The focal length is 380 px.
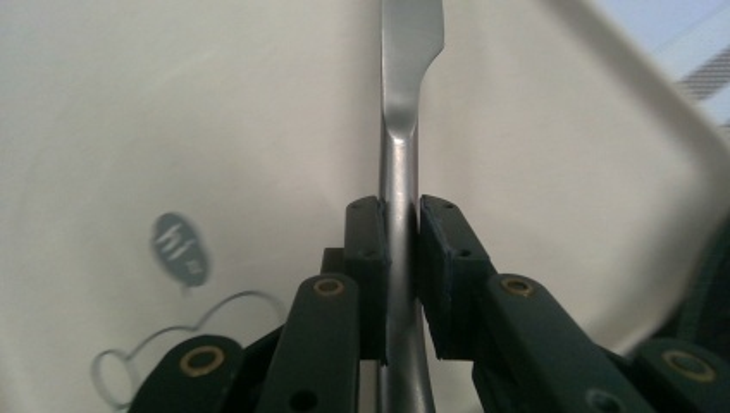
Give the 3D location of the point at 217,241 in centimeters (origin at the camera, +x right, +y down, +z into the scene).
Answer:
(-5.7, 1.4, 14.6)

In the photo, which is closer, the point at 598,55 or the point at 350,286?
the point at 350,286

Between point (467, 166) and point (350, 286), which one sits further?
point (467, 166)

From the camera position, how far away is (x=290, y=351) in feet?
0.18

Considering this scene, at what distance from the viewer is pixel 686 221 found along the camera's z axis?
134 mm

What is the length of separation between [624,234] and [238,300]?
144 millimetres

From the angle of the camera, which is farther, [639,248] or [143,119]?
[143,119]

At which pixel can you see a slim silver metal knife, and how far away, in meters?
[405,129], 0.109 meters

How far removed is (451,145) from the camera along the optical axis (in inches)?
5.78

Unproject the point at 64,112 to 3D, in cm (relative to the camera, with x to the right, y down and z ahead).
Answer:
(-13.0, -4.1, 16.1)

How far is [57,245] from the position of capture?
15.0 cm

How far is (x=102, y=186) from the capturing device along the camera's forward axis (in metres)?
0.15

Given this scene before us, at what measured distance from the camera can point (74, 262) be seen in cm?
14.8

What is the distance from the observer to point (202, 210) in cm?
14.9

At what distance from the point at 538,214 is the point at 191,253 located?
0.13 meters

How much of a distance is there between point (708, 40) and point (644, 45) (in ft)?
0.08

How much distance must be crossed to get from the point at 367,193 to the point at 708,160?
0.12m

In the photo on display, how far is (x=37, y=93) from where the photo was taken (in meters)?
0.16
